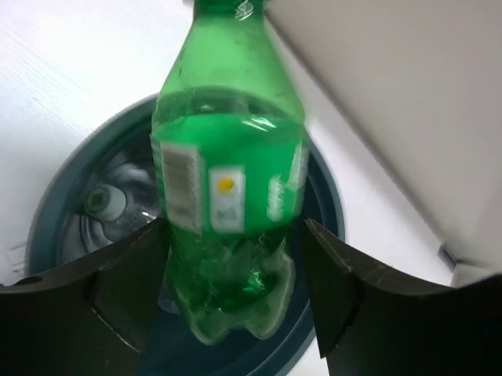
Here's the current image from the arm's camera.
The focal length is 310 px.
**Question:** How far in the gripper's pointing direction does the green bottle lie beyond the fingertips?
**Answer:** About 0.6 cm along the axis.

